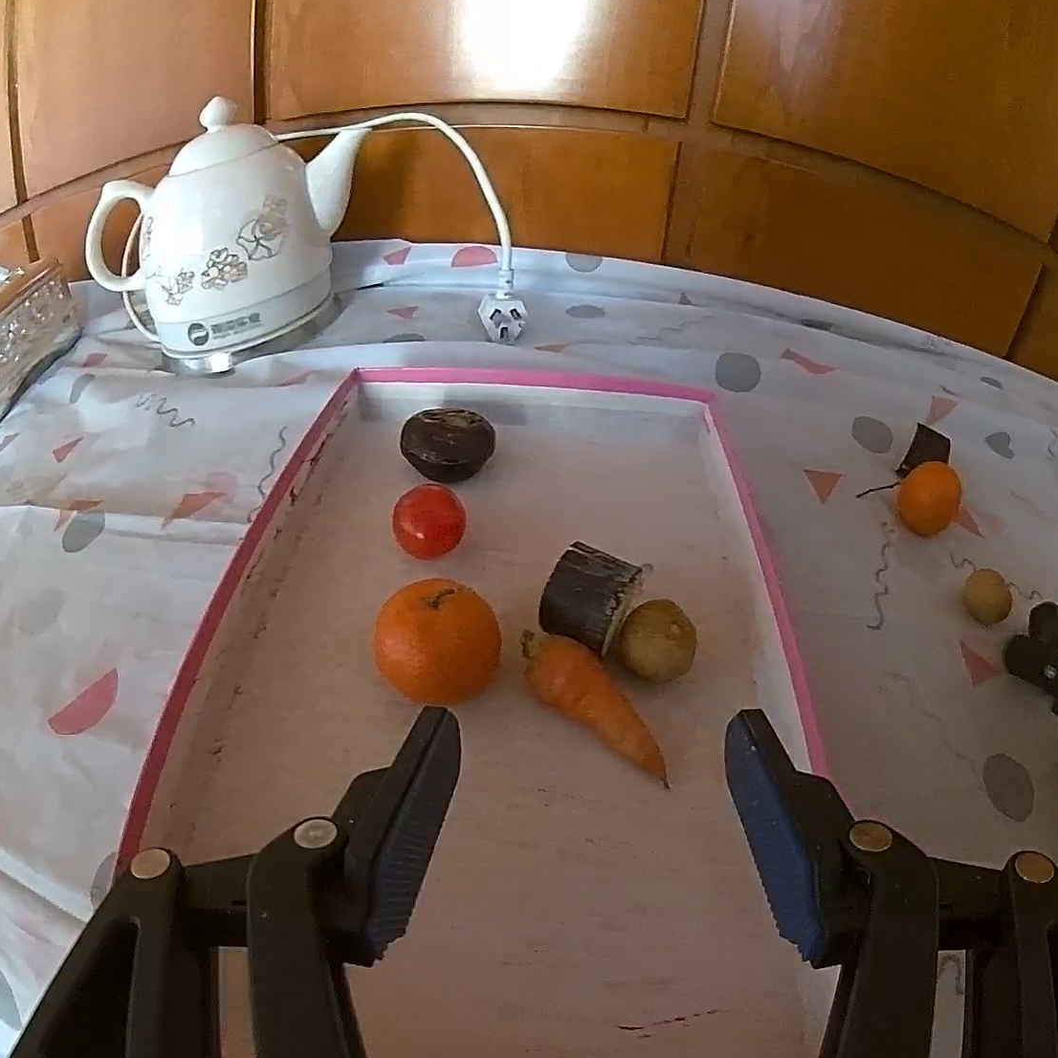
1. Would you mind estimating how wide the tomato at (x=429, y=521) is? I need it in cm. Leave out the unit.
2.8
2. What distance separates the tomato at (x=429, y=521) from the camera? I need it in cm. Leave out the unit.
21.2
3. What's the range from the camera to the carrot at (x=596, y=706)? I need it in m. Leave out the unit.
0.173
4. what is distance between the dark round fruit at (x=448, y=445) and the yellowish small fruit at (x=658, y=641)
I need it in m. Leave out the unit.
0.129
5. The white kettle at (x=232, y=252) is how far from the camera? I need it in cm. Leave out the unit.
28.7
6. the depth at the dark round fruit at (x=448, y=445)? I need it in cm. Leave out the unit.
24.7
